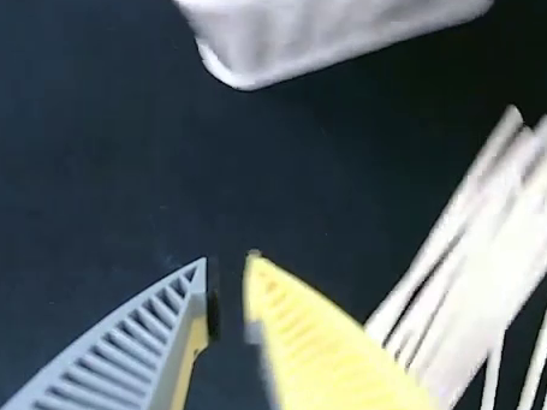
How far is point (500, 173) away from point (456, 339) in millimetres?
85

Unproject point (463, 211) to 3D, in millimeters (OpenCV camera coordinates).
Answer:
(94, 3, 277)

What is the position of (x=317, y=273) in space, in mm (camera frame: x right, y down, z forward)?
(23, 35, 282)

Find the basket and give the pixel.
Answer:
(340, 3)

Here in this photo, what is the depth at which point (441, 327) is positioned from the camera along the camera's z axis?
0.281 meters

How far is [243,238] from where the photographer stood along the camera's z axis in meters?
0.280

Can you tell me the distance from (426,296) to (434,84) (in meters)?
0.105

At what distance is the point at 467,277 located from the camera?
0.279m

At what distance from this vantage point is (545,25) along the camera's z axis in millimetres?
271

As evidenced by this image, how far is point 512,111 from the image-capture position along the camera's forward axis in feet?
0.901

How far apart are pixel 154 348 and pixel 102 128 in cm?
19.6

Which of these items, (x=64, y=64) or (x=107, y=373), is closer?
(x=107, y=373)

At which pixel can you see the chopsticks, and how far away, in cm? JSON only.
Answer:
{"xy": [507, 242], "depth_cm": 27.6}

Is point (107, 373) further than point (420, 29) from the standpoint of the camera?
No

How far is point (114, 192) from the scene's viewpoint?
0.905 ft

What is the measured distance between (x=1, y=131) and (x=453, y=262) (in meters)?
0.237

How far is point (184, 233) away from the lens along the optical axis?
279mm

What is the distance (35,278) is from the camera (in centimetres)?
28.1
